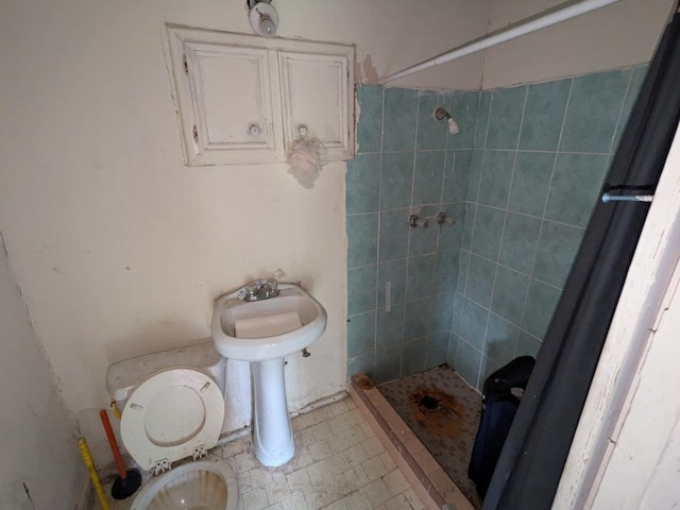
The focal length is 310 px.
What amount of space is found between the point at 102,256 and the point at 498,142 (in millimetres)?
1867

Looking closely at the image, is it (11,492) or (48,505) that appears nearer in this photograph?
(11,492)

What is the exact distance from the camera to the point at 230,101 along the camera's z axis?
1219mm

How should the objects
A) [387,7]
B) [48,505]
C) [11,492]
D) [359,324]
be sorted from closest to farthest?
[11,492] < [48,505] < [387,7] < [359,324]

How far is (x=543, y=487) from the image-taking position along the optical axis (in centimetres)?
81

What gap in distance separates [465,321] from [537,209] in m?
0.82

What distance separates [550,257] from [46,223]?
2.04 meters

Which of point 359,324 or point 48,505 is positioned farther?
point 359,324

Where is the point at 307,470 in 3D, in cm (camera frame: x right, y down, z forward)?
(-15, 101, 147)

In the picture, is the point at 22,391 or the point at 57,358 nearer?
the point at 22,391

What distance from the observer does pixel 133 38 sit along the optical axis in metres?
1.05

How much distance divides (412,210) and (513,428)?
1098 millimetres

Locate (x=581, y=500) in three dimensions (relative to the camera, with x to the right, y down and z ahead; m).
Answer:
(0.52, 0.53, 0.68)

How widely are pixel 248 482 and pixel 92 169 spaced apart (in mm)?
1449

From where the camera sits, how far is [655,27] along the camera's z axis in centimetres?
103

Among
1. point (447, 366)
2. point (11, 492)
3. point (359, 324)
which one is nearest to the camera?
point (11, 492)

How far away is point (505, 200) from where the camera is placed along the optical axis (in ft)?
5.31

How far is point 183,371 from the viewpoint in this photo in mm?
1222

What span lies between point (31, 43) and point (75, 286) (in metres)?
0.81

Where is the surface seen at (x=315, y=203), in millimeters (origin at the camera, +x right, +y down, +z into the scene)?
(-117, -242, 1475)

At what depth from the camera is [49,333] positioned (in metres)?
1.21

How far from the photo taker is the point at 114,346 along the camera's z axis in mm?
1311

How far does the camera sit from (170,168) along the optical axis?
121 cm
